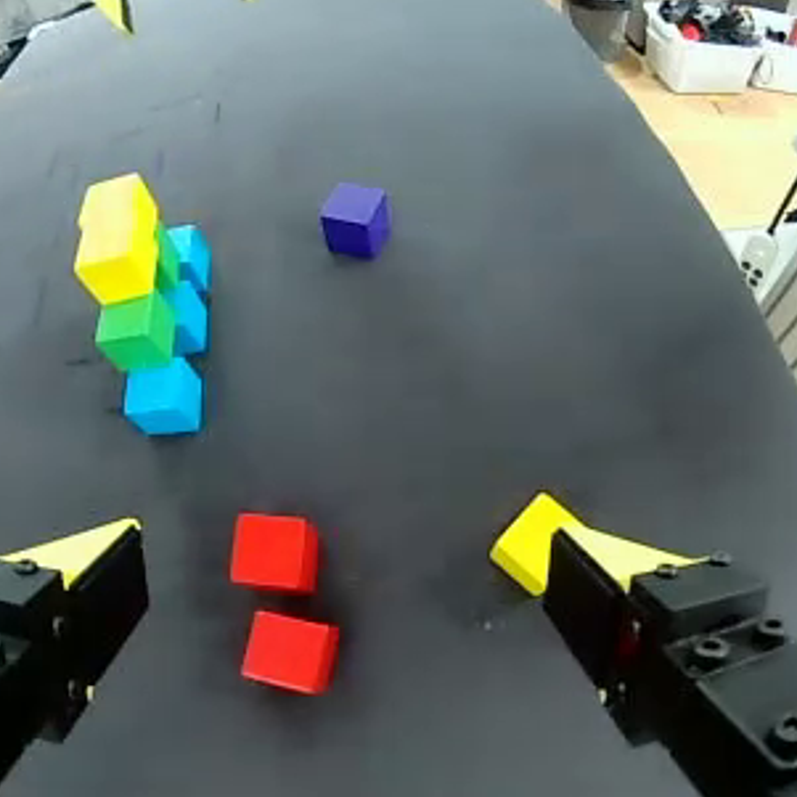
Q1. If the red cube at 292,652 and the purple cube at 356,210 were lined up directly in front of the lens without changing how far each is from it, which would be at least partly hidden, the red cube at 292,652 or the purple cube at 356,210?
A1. the purple cube

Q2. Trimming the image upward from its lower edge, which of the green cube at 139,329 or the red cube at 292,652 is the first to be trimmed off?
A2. the red cube

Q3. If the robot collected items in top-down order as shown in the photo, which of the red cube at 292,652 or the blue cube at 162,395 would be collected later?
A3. the red cube

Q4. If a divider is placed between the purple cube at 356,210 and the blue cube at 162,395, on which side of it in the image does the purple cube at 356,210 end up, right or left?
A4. right

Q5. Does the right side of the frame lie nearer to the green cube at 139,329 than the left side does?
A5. no

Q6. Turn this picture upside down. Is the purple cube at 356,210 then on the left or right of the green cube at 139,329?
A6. left

